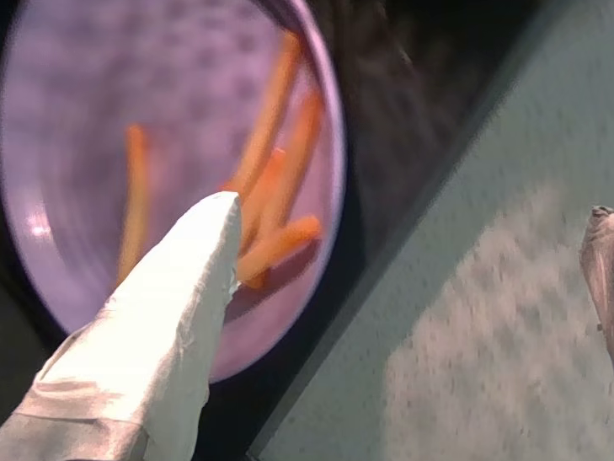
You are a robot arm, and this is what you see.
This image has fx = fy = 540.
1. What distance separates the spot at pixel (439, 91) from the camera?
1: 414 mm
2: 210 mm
2
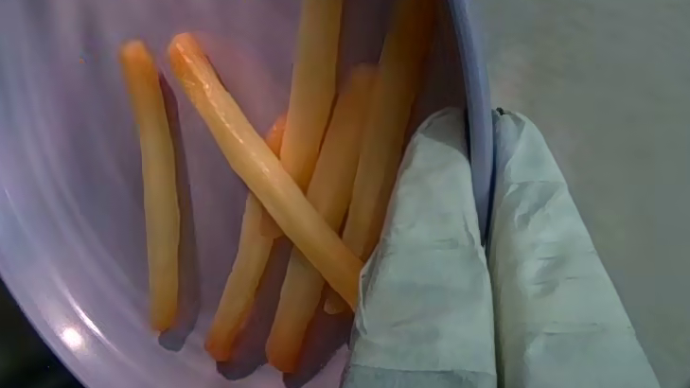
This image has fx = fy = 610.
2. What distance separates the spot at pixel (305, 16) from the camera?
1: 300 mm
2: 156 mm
2
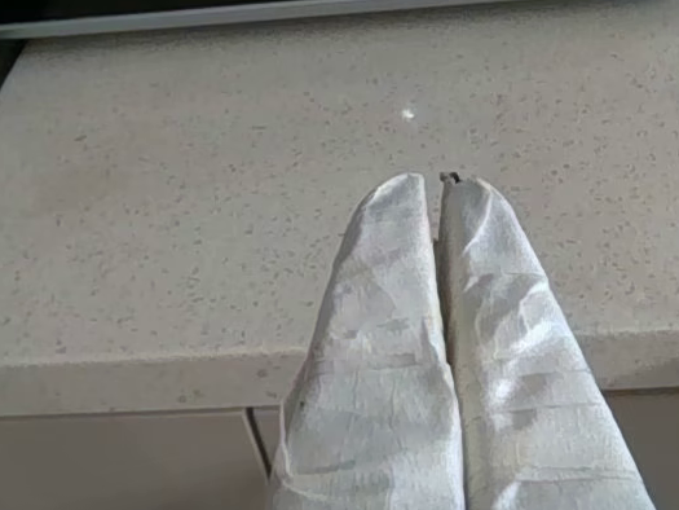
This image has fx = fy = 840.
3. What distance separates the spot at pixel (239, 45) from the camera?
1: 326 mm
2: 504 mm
2
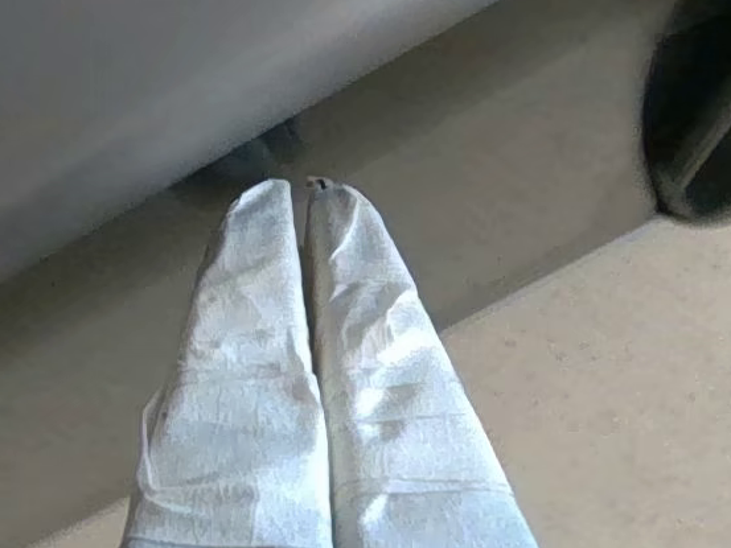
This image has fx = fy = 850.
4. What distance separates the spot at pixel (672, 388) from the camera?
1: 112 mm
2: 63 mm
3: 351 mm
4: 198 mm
3
